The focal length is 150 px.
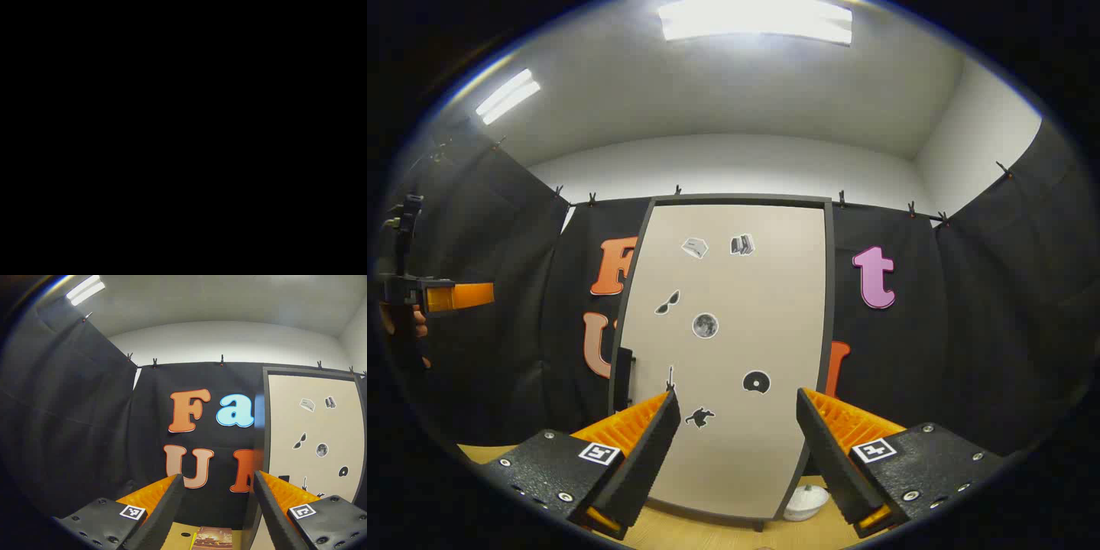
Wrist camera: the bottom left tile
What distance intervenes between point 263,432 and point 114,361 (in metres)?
1.02

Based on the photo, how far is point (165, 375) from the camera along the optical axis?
106.5cm

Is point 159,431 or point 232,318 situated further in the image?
point 232,318

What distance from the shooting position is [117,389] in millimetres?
937

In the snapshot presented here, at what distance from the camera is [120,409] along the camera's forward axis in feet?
3.07

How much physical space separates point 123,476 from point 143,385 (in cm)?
72.9

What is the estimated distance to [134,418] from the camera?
3.167ft

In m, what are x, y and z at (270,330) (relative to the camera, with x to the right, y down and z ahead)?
(1.332, -1.560, 1.774)

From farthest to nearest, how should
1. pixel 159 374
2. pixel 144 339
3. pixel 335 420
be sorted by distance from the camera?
1. pixel 144 339
2. pixel 159 374
3. pixel 335 420

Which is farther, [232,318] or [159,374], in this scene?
[232,318]

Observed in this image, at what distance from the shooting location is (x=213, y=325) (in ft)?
6.63

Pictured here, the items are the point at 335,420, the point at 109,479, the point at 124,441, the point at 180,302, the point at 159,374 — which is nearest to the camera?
the point at 335,420

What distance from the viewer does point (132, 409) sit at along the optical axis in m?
0.99

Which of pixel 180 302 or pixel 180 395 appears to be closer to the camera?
pixel 180 395

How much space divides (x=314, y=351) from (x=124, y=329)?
3423 millimetres

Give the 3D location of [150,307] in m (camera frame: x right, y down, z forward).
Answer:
(-0.680, -1.869, 1.785)

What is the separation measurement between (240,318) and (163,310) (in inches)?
52.17

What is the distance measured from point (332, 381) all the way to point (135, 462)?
110.0 cm

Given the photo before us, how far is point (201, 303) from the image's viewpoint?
1693 mm

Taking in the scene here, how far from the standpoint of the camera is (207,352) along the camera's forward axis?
1.95 metres

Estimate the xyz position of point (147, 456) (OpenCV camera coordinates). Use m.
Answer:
(-0.239, 0.316, 0.898)

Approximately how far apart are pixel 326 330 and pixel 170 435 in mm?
3179

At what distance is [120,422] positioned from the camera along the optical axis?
3.024 feet
